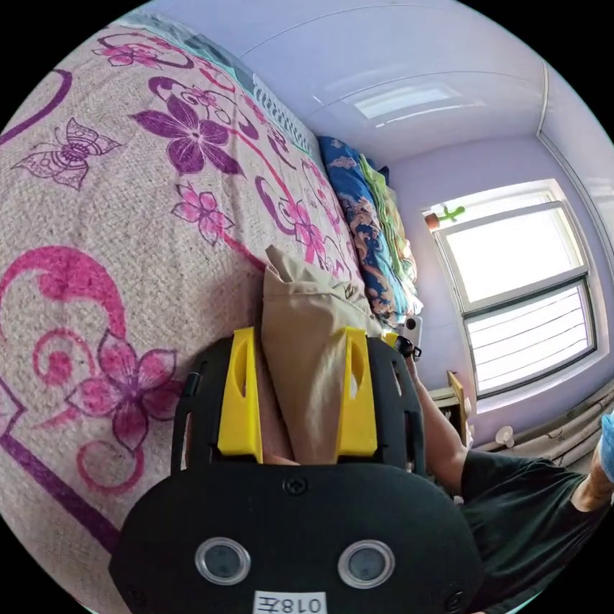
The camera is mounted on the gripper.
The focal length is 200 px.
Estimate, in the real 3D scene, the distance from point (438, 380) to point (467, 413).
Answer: 15.9 in
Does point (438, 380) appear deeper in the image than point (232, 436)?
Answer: Yes
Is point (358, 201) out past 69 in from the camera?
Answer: No
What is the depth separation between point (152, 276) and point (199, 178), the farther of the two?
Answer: 2.3 in
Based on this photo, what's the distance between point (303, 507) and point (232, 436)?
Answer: 1.4 in
